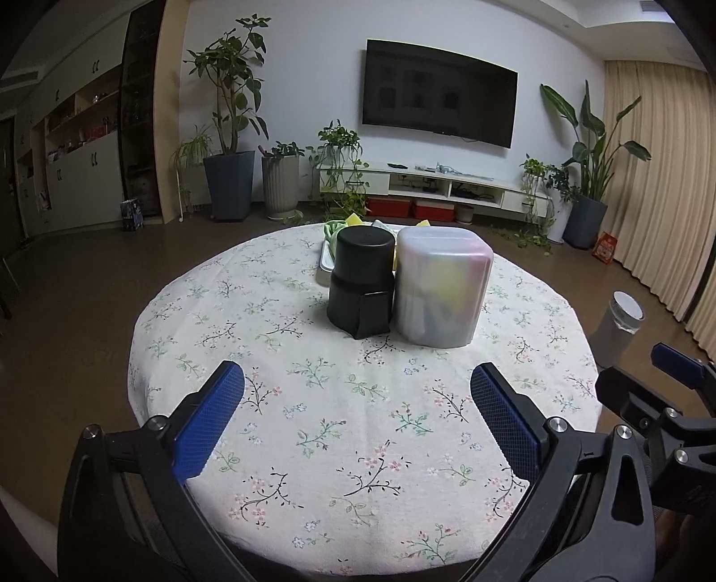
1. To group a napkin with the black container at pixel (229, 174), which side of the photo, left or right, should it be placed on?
left
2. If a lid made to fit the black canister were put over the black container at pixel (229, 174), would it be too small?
yes
